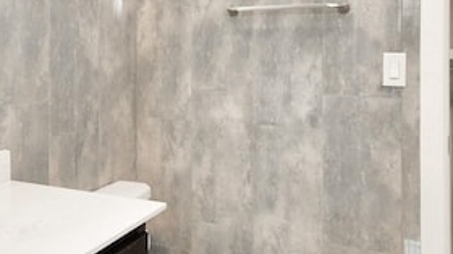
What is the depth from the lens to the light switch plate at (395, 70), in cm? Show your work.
Edges: (393, 52), (393, 88)
Actual span parallel to the image plane ≈ 12.1 cm
Span in the image = 88 − 52 = 36 px
Focal length ≈ 500 px
Distance from the camera = focal length × actual span ÷ span in the image = 500 × 12.1 ÷ 36 = 168.1 cm
